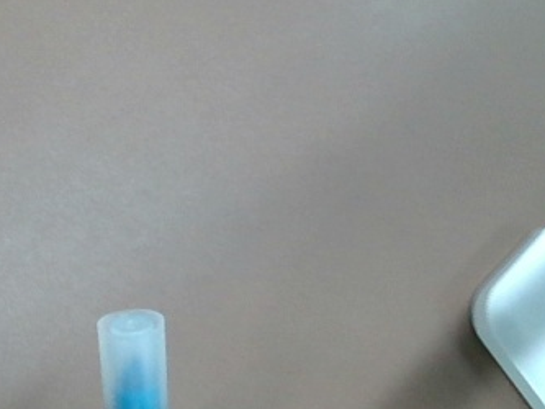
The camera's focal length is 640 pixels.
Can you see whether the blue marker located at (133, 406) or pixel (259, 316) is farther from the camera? pixel (259, 316)
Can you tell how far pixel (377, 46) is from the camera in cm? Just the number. 49.1
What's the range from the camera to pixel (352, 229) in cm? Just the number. 44.8
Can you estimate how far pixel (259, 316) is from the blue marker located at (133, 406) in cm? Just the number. 26.8
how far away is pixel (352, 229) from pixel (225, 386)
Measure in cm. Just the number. 14.0
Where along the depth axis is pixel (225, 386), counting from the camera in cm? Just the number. 38.7
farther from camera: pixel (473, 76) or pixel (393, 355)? pixel (473, 76)
